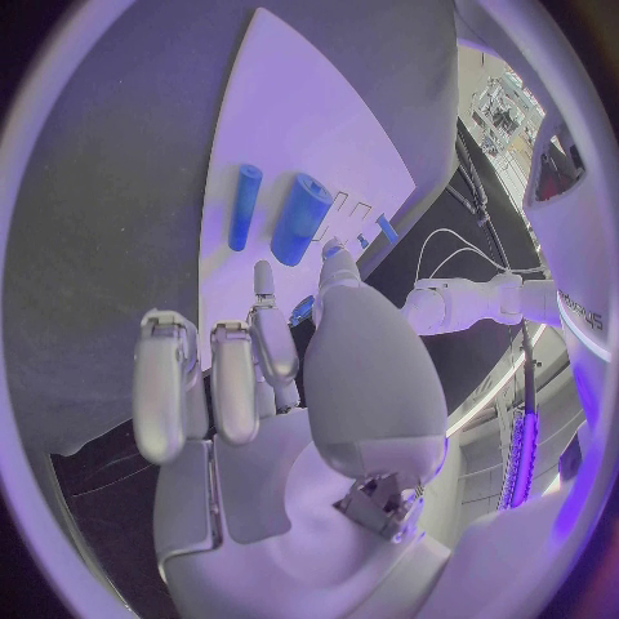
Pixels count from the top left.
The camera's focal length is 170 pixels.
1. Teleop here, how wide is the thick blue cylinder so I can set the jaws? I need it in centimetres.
3.3 centimetres
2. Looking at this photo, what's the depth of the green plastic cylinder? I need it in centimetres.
Not in frame
